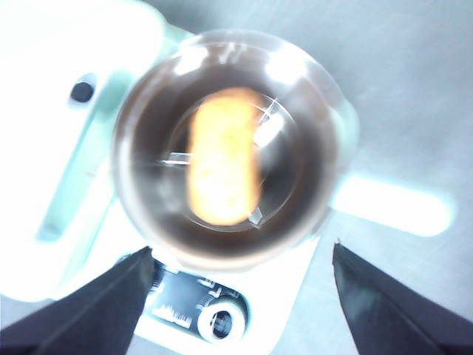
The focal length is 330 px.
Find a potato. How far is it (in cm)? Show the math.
Location: (224, 180)
Endpoints: (222, 225), (225, 89)
Span in pixels = sqrt((225 - 222)**2 + (225 - 89)**2) = 136 px
Physical span ~ 9.7 cm
Distance = focal length * physical span / span in pixels = 330 * 9.7 / 136 = 23.5 cm
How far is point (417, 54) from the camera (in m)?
0.372
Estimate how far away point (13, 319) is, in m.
0.349
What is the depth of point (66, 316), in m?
0.077
